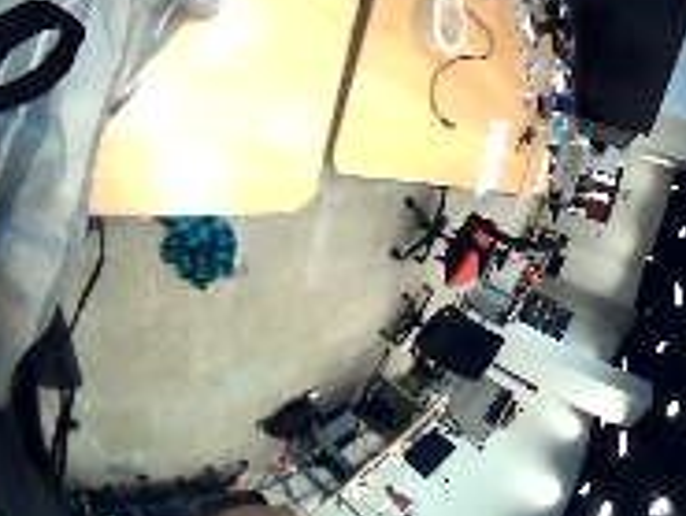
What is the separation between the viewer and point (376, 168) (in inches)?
14.92

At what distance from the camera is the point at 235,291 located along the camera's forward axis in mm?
1251

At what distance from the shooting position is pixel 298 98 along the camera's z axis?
0.696 ft

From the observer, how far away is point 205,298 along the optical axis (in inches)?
45.87

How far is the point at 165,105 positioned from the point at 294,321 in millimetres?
1530

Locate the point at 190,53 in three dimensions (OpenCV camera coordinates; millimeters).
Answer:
(-103, -132, 142)

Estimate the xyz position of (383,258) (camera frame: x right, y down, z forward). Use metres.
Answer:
(0.273, 0.005, 1.959)

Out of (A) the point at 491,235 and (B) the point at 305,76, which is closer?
(B) the point at 305,76

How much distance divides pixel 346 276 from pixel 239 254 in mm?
745

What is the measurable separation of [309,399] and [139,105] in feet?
7.456

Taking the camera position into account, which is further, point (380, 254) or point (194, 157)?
point (380, 254)

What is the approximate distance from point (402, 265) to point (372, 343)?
0.685m

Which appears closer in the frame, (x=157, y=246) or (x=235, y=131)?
(x=235, y=131)

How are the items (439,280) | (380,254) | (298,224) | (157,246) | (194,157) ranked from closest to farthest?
(194,157)
(157,246)
(298,224)
(380,254)
(439,280)

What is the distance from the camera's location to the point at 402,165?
0.416 m

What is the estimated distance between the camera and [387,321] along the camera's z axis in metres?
2.371

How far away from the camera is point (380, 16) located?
0.881ft

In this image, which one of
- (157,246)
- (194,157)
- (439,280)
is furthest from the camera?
(439,280)

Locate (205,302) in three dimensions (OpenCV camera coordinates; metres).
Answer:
(-0.573, 0.215, 1.171)

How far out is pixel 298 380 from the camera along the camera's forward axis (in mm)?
1876

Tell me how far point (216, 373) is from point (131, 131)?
1498mm

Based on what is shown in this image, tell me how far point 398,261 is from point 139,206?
201.8cm

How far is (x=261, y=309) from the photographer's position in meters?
1.406
